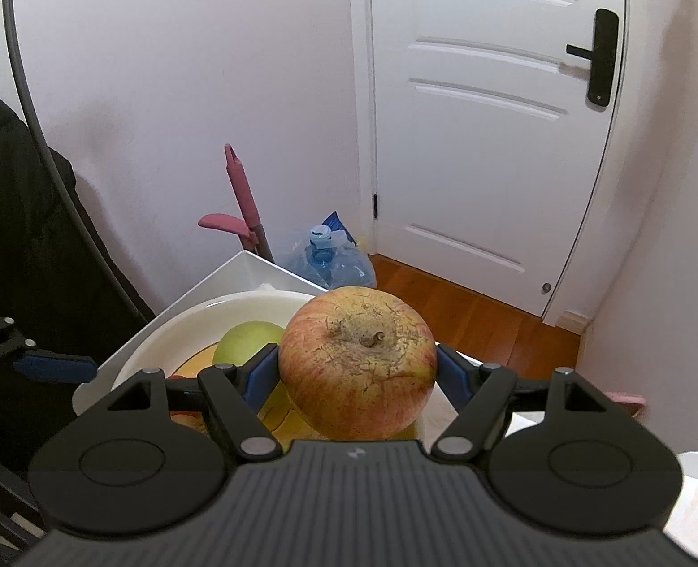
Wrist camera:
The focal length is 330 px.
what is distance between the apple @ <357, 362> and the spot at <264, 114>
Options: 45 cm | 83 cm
83 cm
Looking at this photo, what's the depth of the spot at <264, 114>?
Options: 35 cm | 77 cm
77 cm
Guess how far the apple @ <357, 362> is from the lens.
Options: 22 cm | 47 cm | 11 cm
11 cm
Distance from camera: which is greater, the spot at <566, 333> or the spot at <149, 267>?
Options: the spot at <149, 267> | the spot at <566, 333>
the spot at <566, 333>
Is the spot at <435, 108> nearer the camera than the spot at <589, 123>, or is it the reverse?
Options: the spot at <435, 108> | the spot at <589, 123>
the spot at <589, 123>
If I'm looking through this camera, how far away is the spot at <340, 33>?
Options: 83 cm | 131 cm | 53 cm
83 cm
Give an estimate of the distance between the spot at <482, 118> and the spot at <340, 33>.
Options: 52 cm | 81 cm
52 cm
